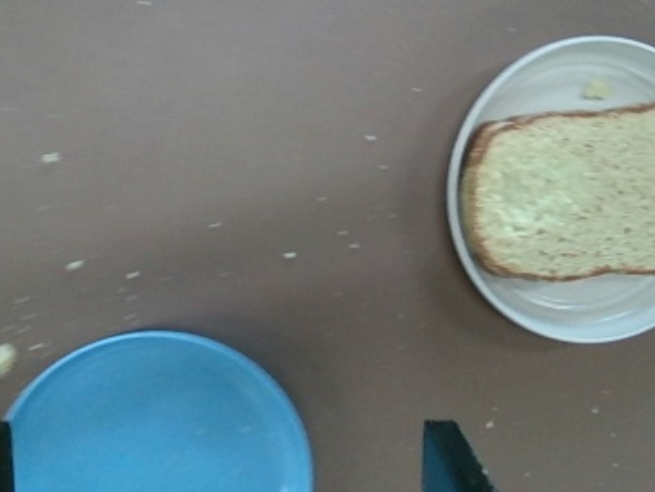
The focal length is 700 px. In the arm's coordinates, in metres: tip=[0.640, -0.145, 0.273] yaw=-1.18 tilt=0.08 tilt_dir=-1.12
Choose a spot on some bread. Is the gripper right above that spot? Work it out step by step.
Bread: pixel (564, 187)
Where the gripper would land: (211, 234)
Offset right in the picture ~ 0.227 m
Offset up in the picture ~ 0.024 m
Picture right, in the arm's axes = (cos(yaw), sin(yaw)) = (cos(-1.18), sin(-1.18)) = (0.381, -0.925)
Picture up, in the arm's axes = (-sin(yaw), cos(yaw)) = (0.925, 0.381)
Move = offset right * picture right + offset up * picture up = 0.227 * (0.381, -0.925) + 0.024 * (0.925, 0.381) = (0.109, -0.201) m
Goal = tip + move = (0.640, -0.145) + (0.109, -0.201) = (0.749, -0.346) m
Distance to move = sqrt(0.109**2 + (-0.201)**2) = 0.229 m
Lined up (within 0.02 m)? 0.229 >= 0.02, so no
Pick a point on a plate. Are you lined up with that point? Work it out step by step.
Plate: pixel (603, 307)
Where the gripper would land: (211, 234)
Offset right in the picture ~ 0.259 m
Offset up in the picture ~ -0.057 m
Picture right, in the arm's axes = (cos(yaw), sin(yaw)) = (cos(-1.18), sin(-1.18)) = (0.381, -0.925)
Picture up, in the arm's axes = (-sin(yaw), cos(yaw)) = (0.925, 0.381)
Move = offset right * picture right + offset up * picture up = 0.259 * (0.381, -0.925) + (-0.057) * (0.925, 0.381) = (0.046, -0.261) m
Goal = tip + move = (0.640, -0.145) + (0.046, -0.261) = (0.686, -0.406) m
Distance to move = sqrt(0.046**2 + (-0.261)**2) = 0.265 m
Lined up (within 0.02 m)? 0.265 >= 0.02, so no
